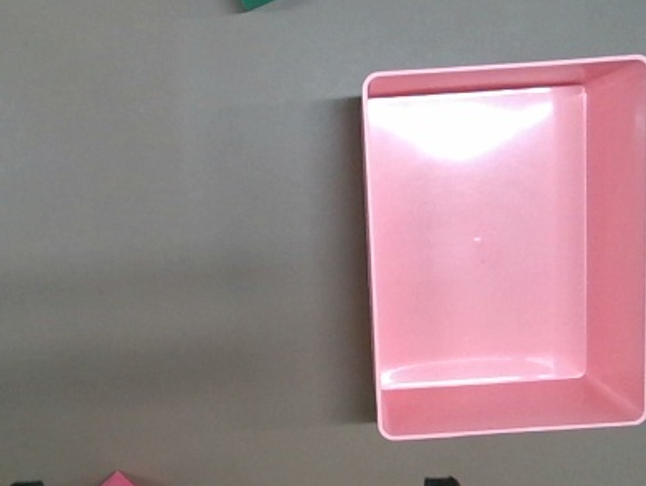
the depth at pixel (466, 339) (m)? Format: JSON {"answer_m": 0.672}
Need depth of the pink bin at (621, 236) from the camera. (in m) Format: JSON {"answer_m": 0.607}
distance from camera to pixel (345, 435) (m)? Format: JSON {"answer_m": 0.679}
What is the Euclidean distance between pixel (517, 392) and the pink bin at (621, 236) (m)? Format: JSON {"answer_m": 0.182}
